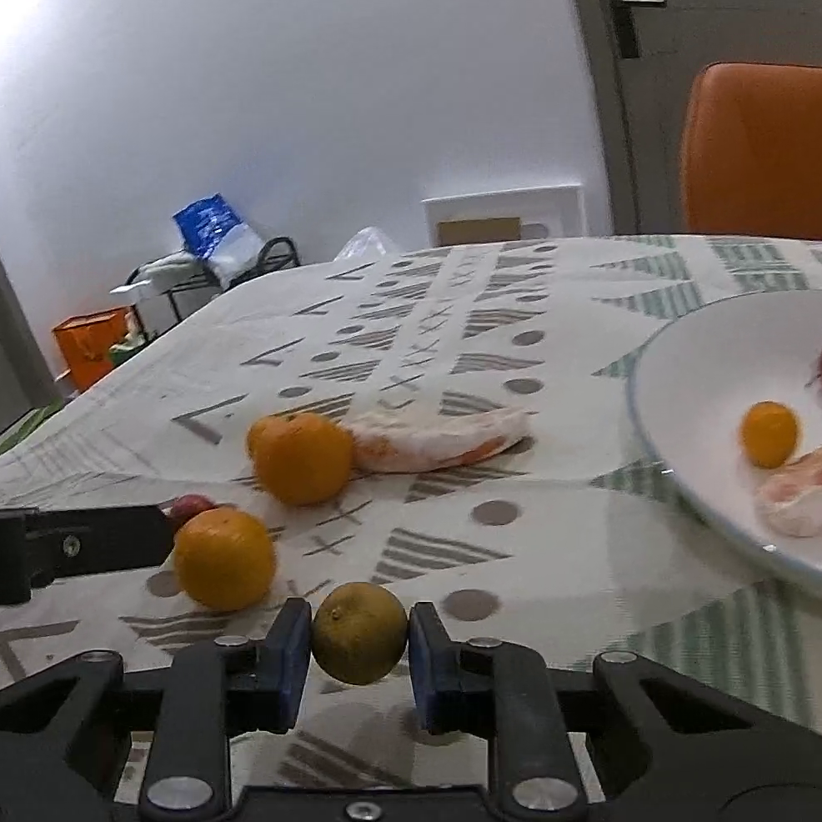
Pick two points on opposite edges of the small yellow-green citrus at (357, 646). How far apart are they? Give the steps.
Real size: about 2.2 cm
Opposite edges: (353, 686), (364, 582)
Size in the image = sqrt((364 - 353)^2 + (686 - 582)^2) = 105 px
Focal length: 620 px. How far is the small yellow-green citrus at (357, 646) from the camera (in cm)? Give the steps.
Depth = focal length * real size / size in the image = 620 * 2.2 / 105 = 13.0 cm
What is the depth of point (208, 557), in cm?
21.1
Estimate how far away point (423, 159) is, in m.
1.622
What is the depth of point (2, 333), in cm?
243.9
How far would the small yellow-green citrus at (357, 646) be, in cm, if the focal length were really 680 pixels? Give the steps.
Depth = focal length * real size / size in the image = 680 * 2.2 / 105 = 14.2 cm
